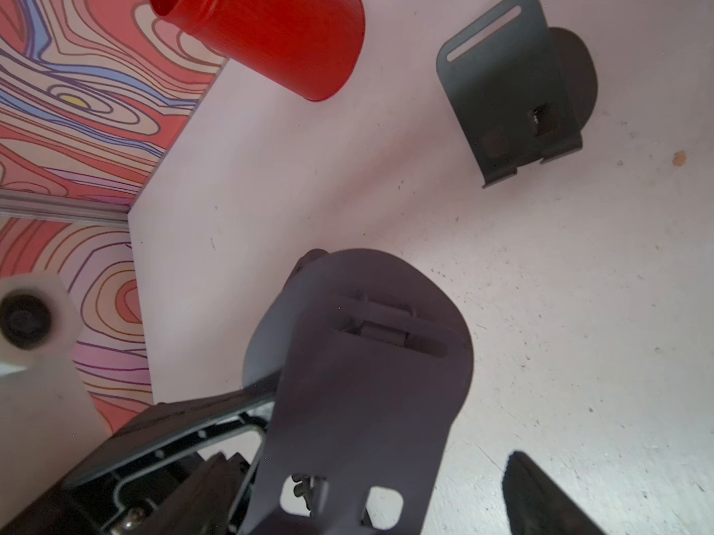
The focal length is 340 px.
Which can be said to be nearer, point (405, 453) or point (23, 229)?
point (405, 453)

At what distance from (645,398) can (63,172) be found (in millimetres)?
895

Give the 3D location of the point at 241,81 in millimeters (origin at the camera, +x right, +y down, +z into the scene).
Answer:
(-159, -239, 487)

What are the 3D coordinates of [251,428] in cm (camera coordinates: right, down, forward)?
(-4.0, 5.7, 13.1)

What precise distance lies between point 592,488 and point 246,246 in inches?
16.80

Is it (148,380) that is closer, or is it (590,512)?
(590,512)

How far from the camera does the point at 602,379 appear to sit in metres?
0.210

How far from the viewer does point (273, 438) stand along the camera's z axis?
108 mm

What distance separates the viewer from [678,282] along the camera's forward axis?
0.619 feet

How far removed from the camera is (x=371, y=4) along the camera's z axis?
0.338 metres

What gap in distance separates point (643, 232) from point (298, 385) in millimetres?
218

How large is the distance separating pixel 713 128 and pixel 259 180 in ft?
1.390

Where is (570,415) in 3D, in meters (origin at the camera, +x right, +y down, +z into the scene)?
(0.142, 0.092, 0.221)

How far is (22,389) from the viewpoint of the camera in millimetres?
136

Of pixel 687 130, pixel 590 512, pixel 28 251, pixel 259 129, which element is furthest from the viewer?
pixel 28 251

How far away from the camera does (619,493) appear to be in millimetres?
202

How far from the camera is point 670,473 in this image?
0.188 m

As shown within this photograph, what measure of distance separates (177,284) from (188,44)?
0.347m

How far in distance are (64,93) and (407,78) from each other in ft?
1.774

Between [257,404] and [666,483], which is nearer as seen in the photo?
[257,404]

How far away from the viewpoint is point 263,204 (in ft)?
1.469

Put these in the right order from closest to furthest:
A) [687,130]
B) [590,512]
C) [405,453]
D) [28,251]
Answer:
[405,453]
[687,130]
[590,512]
[28,251]

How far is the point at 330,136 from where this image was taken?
0.370 metres
